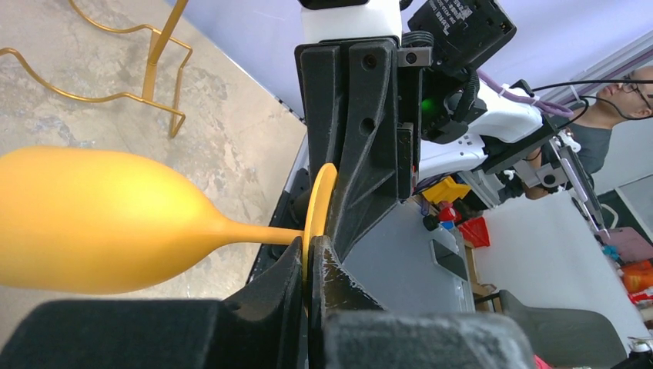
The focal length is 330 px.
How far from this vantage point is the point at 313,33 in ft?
0.641

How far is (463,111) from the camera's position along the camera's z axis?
11.73 inches

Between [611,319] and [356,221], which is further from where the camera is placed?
[611,319]

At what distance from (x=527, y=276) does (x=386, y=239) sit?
2.340 meters

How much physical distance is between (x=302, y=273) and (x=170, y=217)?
89 millimetres

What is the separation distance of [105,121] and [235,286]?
0.260 m

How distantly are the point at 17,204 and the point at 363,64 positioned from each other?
16.7 centimetres

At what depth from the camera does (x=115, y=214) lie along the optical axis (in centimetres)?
14.6

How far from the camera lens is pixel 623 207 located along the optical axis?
2524 mm

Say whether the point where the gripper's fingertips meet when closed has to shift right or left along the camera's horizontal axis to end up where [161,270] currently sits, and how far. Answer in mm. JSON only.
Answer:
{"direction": "left", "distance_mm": 75}

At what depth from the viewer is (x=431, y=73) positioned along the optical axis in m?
0.284

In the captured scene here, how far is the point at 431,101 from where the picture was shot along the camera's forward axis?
295 mm

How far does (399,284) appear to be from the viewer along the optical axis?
2.148ft

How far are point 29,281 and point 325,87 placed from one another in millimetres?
165

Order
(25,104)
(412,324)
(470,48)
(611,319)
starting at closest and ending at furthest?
(412,324) < (470,48) < (25,104) < (611,319)

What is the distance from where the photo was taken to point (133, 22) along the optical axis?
512mm

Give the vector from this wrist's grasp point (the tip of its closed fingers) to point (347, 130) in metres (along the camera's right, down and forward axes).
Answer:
(0.017, -0.056, 0.032)

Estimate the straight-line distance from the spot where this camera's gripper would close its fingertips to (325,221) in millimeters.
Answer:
20

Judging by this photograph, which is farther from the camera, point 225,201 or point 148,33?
point 148,33

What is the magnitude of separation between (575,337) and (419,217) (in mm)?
1874

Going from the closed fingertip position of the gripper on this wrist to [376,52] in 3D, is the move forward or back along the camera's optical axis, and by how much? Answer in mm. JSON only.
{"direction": "forward", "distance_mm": 20}

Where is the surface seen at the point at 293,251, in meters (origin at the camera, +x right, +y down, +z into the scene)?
(-0.014, 0.024, 0.122)

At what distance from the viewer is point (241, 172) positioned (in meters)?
0.519

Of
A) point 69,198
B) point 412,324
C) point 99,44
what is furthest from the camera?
point 99,44

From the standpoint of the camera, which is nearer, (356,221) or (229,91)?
(356,221)

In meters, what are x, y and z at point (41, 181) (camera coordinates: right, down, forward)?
(-0.125, -0.003, 0.141)

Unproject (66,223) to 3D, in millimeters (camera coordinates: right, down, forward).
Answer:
(-112, 15, 139)
